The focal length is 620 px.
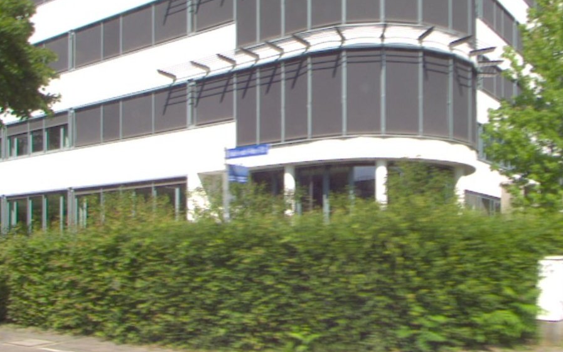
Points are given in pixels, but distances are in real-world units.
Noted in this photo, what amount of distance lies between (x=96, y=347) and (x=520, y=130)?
486 inches

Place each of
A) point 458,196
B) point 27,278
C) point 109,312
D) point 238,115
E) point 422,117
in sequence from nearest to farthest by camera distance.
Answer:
point 109,312 → point 27,278 → point 422,117 → point 238,115 → point 458,196

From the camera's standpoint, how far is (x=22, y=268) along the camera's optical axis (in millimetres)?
12112

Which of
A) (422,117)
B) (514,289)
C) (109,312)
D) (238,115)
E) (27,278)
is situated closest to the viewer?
(514,289)

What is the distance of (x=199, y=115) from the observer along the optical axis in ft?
69.2

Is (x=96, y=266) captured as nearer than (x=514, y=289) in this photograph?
No

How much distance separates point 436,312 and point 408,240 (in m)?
1.15

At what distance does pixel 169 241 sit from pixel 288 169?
33.5ft

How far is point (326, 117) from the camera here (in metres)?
18.2

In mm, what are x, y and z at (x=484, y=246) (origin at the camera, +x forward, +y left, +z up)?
(9486, -3195, -1058)

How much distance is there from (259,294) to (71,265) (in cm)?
378

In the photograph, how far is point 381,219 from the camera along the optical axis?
9108mm

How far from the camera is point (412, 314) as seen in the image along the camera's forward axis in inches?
354

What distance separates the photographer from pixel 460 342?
9269 millimetres

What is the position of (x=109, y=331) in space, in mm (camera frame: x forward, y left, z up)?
(10363, 2911, -2532)

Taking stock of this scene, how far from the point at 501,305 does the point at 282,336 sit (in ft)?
11.8

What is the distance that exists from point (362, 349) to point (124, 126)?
1701 cm

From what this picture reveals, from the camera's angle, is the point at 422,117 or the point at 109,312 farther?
the point at 422,117

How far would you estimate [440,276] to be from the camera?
907 centimetres

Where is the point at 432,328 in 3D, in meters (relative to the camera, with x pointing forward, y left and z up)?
(8.95, -2.26, -2.18)

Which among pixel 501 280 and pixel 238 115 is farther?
pixel 238 115

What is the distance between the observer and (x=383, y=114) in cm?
1809

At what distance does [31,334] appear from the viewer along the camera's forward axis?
11.2 m
